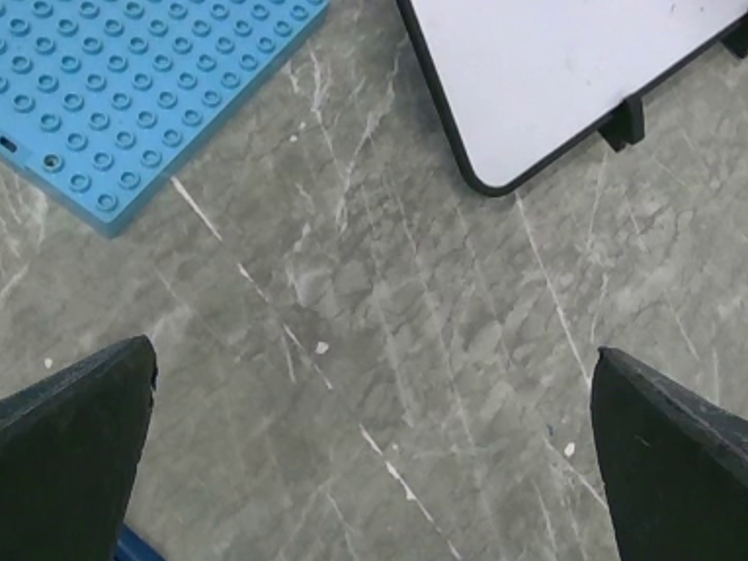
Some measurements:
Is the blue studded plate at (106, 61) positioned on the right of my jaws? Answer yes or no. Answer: no
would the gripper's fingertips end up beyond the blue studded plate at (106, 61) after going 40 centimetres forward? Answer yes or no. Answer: yes
